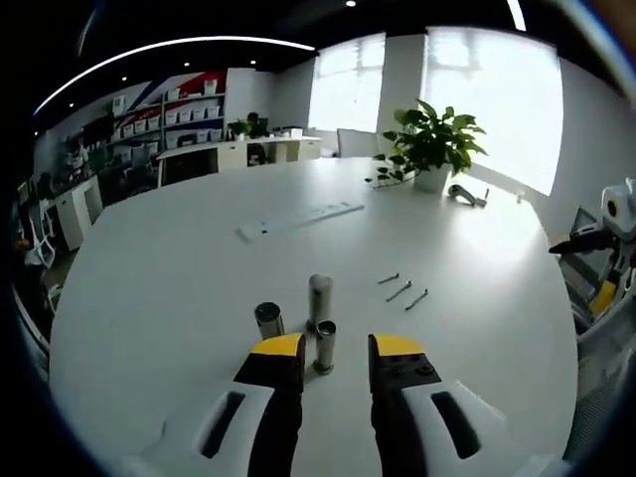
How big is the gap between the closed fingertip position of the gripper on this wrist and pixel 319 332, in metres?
0.022

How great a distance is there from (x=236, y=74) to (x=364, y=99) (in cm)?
335.3

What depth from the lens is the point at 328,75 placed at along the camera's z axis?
2973 mm

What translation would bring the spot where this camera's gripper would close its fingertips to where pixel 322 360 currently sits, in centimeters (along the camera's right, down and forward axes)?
(-1.2, 3.8, 3.7)

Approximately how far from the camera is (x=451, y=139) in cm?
60.2

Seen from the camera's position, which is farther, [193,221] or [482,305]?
[193,221]

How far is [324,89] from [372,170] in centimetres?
337.1

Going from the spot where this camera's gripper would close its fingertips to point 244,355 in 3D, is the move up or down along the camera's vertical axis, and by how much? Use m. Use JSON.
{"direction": "down", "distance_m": 0.049}

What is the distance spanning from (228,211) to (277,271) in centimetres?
25.2

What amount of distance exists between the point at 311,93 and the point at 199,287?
14.322 ft

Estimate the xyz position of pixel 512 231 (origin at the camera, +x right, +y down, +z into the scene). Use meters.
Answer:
(0.610, -0.037, 0.514)

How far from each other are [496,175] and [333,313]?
2.362m

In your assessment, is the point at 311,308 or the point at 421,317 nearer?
the point at 311,308

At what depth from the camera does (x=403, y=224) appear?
0.447 meters

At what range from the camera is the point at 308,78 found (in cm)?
332.5

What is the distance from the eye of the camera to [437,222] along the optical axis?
0.479 meters

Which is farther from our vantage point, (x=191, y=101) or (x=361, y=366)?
(x=191, y=101)

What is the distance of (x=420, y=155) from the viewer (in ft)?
2.145

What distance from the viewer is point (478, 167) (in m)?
1.761

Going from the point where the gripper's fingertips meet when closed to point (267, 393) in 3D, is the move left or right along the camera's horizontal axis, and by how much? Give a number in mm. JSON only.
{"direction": "left", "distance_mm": 26}

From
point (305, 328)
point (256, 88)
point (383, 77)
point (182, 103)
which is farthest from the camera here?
point (256, 88)

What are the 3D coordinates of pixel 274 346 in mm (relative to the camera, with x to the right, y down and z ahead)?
(-28, 51, 91)

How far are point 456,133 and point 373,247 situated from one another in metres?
0.635

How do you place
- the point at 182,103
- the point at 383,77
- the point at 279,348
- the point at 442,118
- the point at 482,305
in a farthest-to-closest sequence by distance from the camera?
the point at 182,103 > the point at 383,77 > the point at 442,118 > the point at 482,305 > the point at 279,348

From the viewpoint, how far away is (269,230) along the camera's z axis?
371 millimetres

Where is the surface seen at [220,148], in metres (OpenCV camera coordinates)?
(-1.400, -1.167, 2.153)

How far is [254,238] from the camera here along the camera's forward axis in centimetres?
34.4
